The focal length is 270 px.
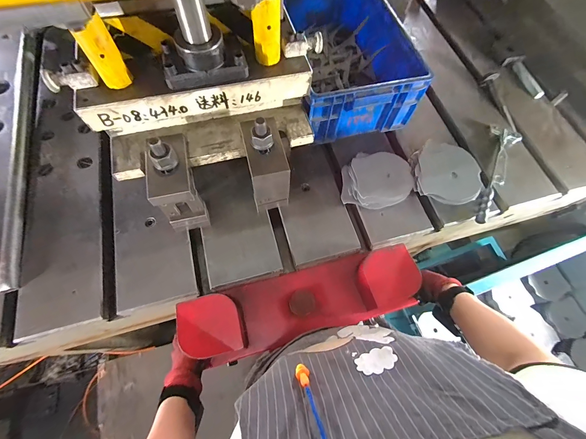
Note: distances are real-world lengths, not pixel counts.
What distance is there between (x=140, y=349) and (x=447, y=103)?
5.067 ft

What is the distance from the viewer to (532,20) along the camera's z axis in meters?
1.170

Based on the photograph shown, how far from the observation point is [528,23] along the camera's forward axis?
1.190m

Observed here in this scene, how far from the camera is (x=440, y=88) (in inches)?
36.30

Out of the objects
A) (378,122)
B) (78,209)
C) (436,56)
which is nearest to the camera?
(78,209)

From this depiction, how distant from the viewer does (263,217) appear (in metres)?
0.697

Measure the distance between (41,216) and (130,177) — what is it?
0.904ft

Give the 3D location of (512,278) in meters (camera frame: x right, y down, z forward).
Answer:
(0.834, 0.224, 1.044)

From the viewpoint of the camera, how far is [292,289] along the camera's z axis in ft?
2.136

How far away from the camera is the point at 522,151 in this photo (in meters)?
0.841

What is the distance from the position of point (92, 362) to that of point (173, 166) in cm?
157.9

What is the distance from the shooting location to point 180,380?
466mm

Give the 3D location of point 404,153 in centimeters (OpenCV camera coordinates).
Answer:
(33.3, -19.9, 82.2)

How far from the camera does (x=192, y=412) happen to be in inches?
17.73

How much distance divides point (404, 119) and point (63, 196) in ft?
3.061

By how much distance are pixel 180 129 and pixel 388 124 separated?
0.571 m

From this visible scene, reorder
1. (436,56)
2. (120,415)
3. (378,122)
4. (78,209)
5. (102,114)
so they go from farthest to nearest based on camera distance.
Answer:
1. (120,415)
2. (436,56)
3. (378,122)
4. (78,209)
5. (102,114)

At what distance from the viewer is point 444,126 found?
0.868 meters

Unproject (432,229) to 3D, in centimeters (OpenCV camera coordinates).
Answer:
(36.2, 2.5, 71.3)

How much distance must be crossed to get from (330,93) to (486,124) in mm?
555

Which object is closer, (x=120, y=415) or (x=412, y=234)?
(x=412, y=234)

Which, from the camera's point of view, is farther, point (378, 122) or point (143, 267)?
point (378, 122)

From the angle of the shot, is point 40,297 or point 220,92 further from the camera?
point 40,297
